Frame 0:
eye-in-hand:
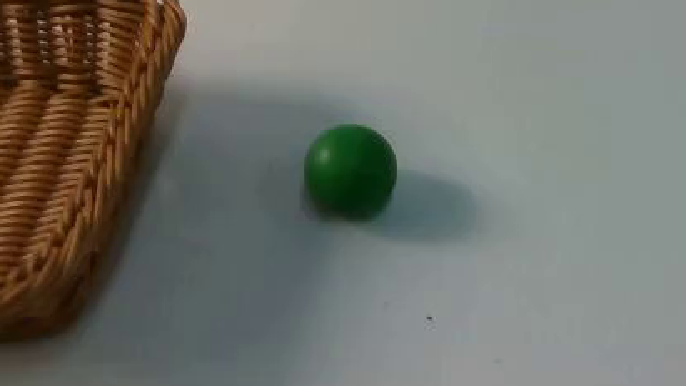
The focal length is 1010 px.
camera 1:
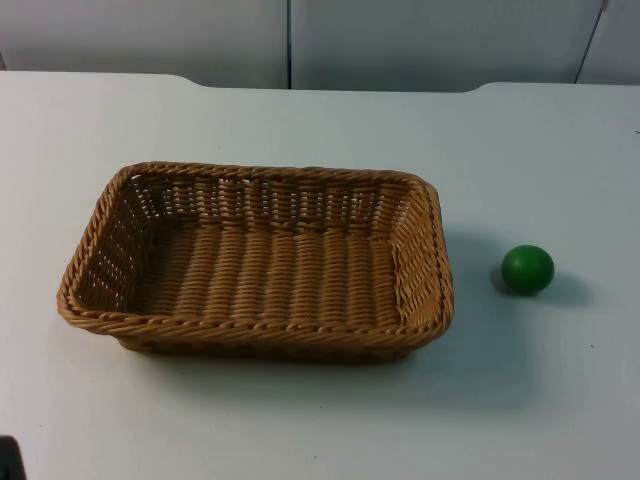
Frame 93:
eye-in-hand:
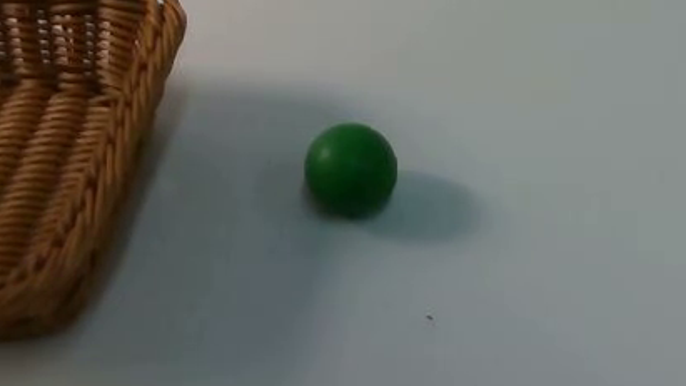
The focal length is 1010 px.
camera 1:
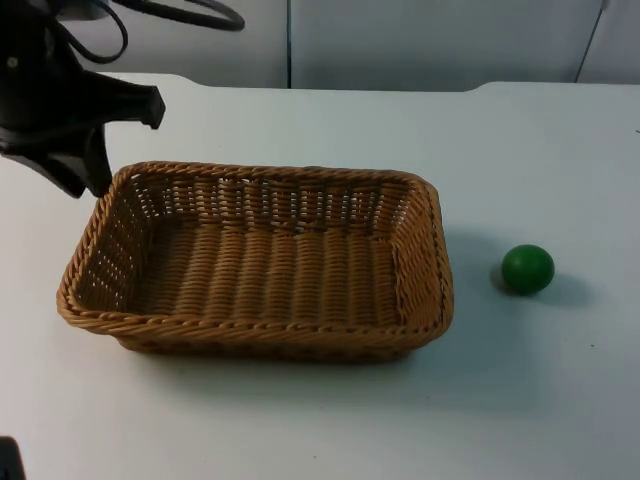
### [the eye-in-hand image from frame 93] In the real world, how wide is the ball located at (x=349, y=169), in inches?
1.7 inches.

